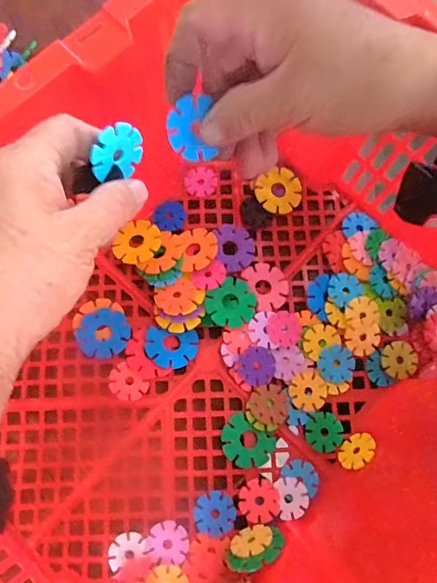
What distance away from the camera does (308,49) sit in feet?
0.645

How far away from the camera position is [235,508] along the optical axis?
0.331 m

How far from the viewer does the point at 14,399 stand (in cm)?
35.7

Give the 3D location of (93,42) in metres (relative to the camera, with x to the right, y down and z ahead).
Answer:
(-0.072, -0.144, 0.268)

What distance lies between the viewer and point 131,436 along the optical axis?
350 millimetres

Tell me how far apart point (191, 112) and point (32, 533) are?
1.041 feet

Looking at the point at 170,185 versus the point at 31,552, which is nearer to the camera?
the point at 31,552

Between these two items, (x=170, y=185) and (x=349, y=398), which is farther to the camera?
(x=170, y=185)

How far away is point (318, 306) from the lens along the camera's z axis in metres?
0.382

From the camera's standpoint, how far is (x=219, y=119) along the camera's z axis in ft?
0.753

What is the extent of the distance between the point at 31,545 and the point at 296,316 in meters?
0.274

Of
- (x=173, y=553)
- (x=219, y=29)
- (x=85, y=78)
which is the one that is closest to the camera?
(x=219, y=29)

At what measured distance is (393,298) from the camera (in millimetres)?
387

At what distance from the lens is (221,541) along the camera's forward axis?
12.74 inches

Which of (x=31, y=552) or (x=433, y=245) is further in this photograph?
(x=433, y=245)

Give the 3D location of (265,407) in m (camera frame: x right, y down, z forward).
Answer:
(0.038, 0.094, 0.354)

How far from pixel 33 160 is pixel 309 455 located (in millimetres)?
288

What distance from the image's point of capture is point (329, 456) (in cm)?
35.1

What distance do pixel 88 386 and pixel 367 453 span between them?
22.7 centimetres

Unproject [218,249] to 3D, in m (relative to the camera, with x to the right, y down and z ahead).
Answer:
(0.000, -0.035, 0.387)

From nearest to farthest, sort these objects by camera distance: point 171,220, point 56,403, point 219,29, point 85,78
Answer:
point 219,29 < point 85,78 < point 56,403 < point 171,220

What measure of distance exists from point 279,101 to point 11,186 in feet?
0.404

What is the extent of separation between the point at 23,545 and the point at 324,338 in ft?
0.938
